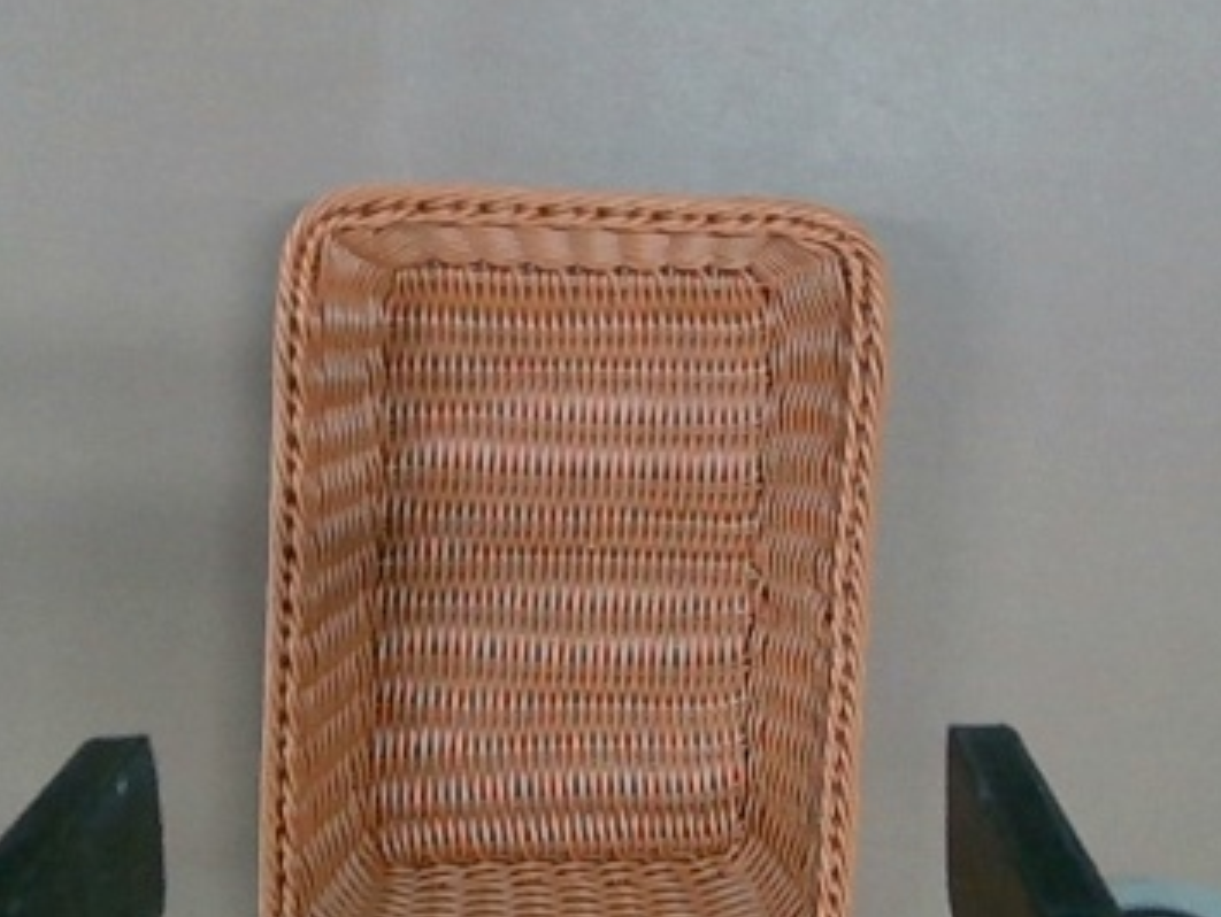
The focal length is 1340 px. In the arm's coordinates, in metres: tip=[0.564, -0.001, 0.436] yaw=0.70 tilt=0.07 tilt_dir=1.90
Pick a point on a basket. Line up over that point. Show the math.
Basket: pixel (577, 418)
Where the gripper would land: (584, 355)
Gap right in the image ≈ -0.003 m
Gap up in the image ≈ -0.029 m
Image right, in the arm's axes = (cos(yaw), sin(yaw)) = (cos(0.70), sin(0.70)) = (0.765, 0.644)
Image up, in the arm's axes = (-sin(yaw), cos(yaw)) = (-0.644, 0.765)
Move = gap right × image right + gap up × image up = -0.003 × (0.765, 0.644) + (-0.029) × (-0.644, 0.765) = (0.016, -0.024) m
Goal = tip + move = (0.564, -0.001) + (0.016, -0.024) = (0.580, -0.025) m
Length of the move = √(0.016² + (-0.024)²) = 0.029 m
Lined up to begin with (within 0.02 m)? 0.029 ≥ 0.02, so no
